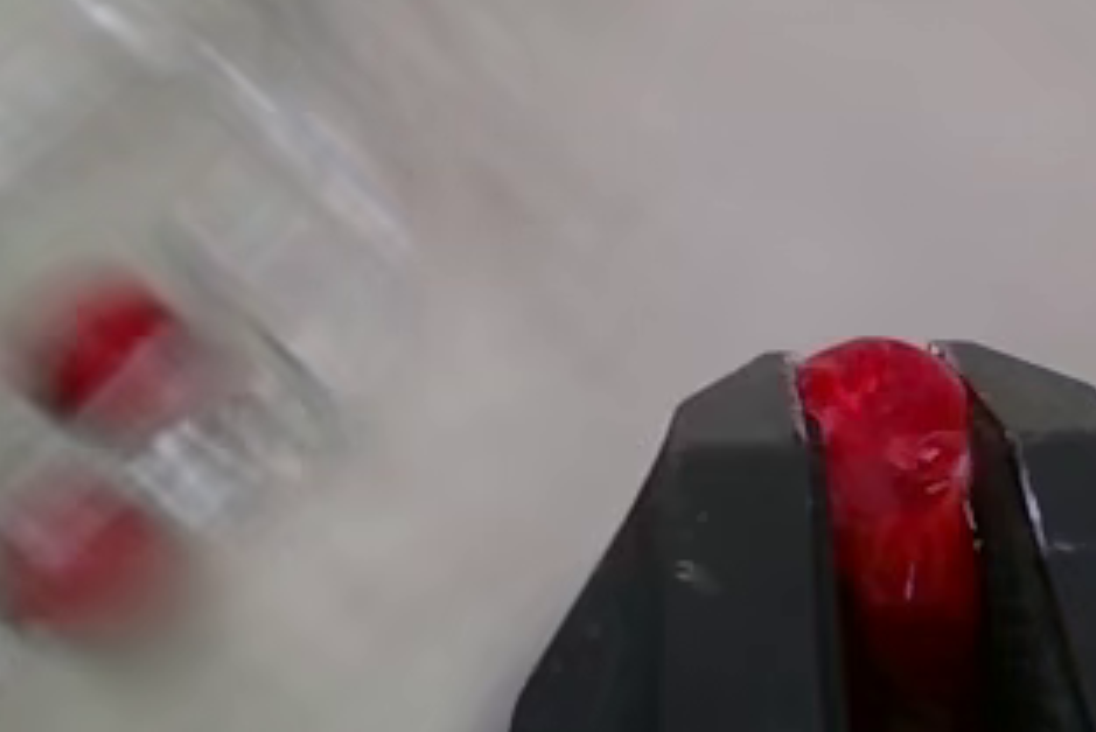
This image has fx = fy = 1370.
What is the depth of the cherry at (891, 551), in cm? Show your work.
Actual size ~ 2.1 cm
Opposite edges: (883, 340), (897, 690)
Apparent size = sqrt((897 - 883)**2 + (690 - 340)**2) = 350 px
Distance from the camera = focal length * actual size / apparent size = 1370 * 2.1 / 350 = 8.2 cm
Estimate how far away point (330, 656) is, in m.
0.247
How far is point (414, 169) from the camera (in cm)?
28.8
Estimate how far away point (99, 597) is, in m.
0.251
